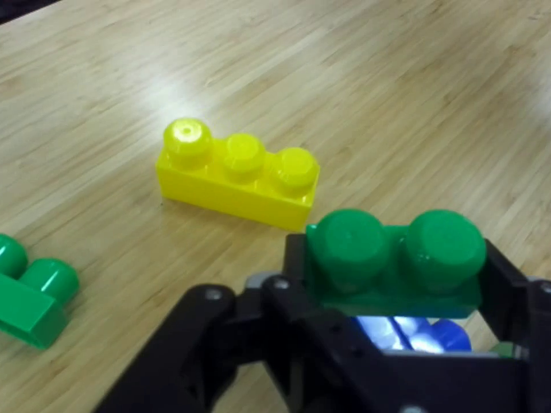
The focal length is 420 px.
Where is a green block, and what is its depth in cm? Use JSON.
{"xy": [387, 270], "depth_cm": 14.5}
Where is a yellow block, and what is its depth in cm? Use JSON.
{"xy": [219, 174], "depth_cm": 24.6}
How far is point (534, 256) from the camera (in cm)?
30.9
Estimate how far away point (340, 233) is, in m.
0.14
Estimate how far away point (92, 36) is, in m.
0.32
